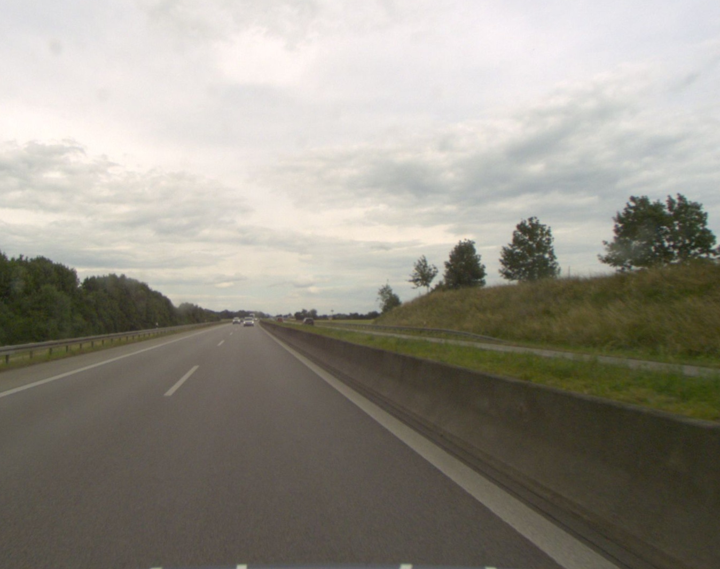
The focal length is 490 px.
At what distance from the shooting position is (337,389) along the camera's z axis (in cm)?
1067

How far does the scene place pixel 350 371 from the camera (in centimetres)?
1191

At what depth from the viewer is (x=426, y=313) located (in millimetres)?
61307

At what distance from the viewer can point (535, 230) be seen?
56.4m

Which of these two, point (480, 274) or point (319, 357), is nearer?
point (319, 357)

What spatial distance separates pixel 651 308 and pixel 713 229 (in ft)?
36.2

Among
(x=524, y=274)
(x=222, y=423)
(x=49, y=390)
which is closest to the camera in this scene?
(x=222, y=423)

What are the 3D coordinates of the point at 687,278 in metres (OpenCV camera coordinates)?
(17.36, -0.09, 32.54)

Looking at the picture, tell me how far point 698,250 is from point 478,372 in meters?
37.8

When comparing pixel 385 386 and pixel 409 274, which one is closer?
pixel 385 386

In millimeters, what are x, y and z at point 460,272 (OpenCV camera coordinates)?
(12219, -1421, 70897)

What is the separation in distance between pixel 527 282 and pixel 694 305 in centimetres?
2268

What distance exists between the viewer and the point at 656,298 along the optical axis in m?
31.8

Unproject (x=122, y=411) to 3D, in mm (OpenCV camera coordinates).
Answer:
(-4298, 2275, 7916)

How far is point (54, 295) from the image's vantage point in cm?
6853

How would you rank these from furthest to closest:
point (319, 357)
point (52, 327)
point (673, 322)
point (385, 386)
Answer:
point (52, 327) > point (673, 322) > point (319, 357) > point (385, 386)

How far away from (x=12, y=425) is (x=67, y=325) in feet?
246

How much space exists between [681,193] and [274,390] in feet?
130

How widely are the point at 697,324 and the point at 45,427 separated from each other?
28.2 meters

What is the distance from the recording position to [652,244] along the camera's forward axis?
139 ft

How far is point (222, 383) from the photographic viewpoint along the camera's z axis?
11.6 metres

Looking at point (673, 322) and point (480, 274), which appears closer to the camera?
point (673, 322)

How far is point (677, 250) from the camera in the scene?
134 feet
